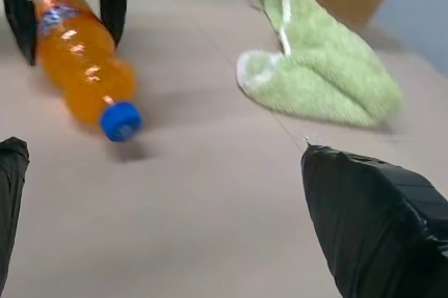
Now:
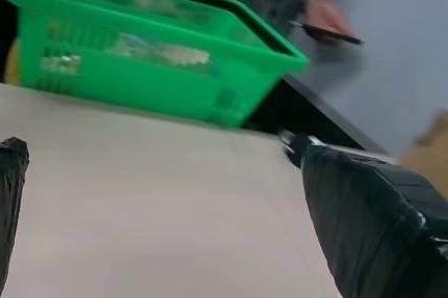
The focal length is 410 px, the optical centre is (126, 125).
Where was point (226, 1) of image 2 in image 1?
out of view
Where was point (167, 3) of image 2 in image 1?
out of view
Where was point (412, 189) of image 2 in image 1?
on the gripper
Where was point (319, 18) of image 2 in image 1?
out of view
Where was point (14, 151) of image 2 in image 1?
on the gripper
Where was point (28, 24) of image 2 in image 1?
out of view
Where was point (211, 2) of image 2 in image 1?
out of view
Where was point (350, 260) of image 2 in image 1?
on the gripper
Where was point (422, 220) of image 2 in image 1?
on the gripper
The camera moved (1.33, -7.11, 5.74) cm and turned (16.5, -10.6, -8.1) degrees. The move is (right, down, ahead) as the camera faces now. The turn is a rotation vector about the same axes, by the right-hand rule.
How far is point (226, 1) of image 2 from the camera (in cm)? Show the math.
Same point in image 1: out of view, so can't triangulate
Depth: about 77.0 cm
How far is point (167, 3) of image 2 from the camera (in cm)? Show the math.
Same point in image 1: out of view, so can't triangulate
Depth: about 76.5 cm
